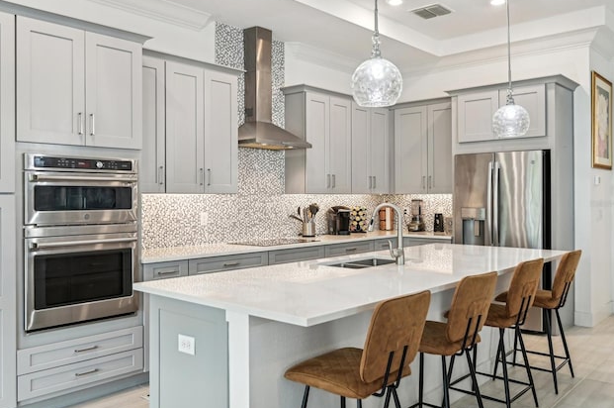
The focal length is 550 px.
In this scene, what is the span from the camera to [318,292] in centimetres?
247

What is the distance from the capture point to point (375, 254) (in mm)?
3970

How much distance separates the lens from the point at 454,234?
5773 millimetres

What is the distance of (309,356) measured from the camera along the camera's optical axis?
2549 millimetres

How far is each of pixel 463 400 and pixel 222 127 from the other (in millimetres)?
2865

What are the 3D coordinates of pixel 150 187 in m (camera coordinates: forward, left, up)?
(4.17, 1.19, 0.12)

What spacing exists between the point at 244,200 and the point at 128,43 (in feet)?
6.62

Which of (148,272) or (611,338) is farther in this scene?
(611,338)

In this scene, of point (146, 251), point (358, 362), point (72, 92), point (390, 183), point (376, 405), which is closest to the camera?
point (358, 362)

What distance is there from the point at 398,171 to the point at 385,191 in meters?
0.30

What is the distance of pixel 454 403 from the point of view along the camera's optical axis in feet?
11.6

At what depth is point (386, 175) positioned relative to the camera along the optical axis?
6.68 metres

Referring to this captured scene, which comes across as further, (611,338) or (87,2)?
(611,338)

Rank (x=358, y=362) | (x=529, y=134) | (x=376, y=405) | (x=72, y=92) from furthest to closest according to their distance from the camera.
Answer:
(x=529, y=134)
(x=72, y=92)
(x=376, y=405)
(x=358, y=362)

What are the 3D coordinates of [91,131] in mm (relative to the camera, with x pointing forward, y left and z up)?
(3548, 1398, 471)

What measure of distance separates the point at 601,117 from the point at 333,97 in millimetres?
2824

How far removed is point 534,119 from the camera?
529cm

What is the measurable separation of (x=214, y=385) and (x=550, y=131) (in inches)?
165

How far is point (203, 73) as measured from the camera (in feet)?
15.0

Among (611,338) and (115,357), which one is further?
(611,338)

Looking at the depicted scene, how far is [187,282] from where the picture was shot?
9.05ft

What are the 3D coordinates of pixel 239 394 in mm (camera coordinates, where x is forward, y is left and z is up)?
(2263, 278, -788)

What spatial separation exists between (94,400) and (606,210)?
5352 mm
